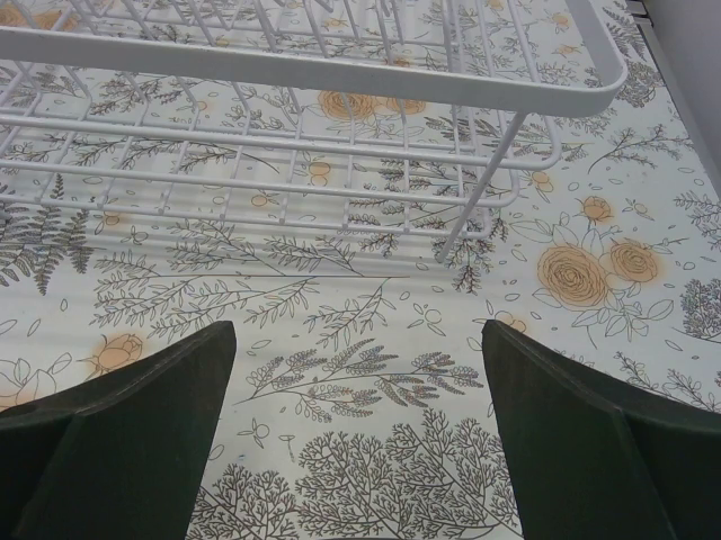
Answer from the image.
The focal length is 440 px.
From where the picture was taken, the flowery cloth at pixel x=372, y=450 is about 18.8 centimeters away.
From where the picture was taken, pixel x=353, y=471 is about 18.3 centimeters away.
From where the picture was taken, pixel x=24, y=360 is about 19.5 centimeters away.
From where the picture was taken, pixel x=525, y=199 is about 26.8 centimeters away.
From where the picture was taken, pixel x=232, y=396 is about 19.5 centimeters away.
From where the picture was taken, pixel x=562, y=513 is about 9.1 centimeters away.
